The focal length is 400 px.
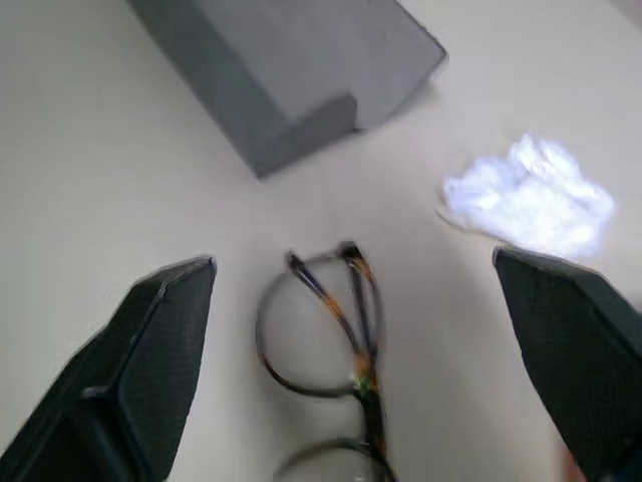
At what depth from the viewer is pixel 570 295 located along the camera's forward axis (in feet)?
0.23

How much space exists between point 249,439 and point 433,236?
0.396 feet

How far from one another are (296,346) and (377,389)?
0.04 m

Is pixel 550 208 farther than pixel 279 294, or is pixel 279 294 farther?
pixel 550 208

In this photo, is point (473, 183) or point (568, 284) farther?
point (473, 183)

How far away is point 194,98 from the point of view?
18.6 centimetres

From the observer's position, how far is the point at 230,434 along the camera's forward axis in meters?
0.13

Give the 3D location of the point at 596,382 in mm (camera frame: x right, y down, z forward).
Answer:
(47, 24, 65)

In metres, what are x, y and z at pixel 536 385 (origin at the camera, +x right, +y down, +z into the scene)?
(0.047, 0.030, 0.083)

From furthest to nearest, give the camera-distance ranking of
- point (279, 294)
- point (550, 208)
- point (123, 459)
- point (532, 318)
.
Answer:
point (550, 208) > point (279, 294) > point (532, 318) > point (123, 459)

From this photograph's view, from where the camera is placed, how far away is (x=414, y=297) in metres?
0.17

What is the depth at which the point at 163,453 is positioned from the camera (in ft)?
0.22

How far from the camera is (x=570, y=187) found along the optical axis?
0.747ft

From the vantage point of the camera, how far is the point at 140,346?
0.203 ft

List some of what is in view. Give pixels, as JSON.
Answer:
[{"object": "glasses", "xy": [331, 342]}]

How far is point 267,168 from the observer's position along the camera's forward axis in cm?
18.2

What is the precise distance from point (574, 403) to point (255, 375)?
10.2 centimetres

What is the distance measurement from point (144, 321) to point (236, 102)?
0.15m
